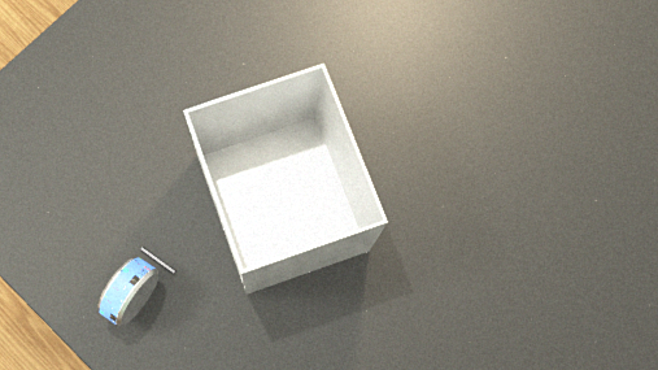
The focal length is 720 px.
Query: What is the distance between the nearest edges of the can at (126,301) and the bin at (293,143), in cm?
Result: around 9.6 centimetres
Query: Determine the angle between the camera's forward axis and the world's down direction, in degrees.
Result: around 18°
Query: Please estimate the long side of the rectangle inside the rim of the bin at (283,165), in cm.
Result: around 19.7 centimetres
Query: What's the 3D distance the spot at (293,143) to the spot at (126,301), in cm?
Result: around 31.7 centimetres
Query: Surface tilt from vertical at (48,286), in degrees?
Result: around 90°
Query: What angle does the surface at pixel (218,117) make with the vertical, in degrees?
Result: around 0°
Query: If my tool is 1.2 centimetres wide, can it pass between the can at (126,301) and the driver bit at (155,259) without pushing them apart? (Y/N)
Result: Y
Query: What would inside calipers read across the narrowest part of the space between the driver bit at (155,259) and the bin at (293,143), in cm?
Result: around 7.7 centimetres
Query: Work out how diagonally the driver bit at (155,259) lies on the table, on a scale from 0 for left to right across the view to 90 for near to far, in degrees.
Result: around 35°
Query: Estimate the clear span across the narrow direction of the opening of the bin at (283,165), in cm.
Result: around 16.7 centimetres
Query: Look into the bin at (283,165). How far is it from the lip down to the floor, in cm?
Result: around 15.3 centimetres
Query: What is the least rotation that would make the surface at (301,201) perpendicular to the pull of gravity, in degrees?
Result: around 0°
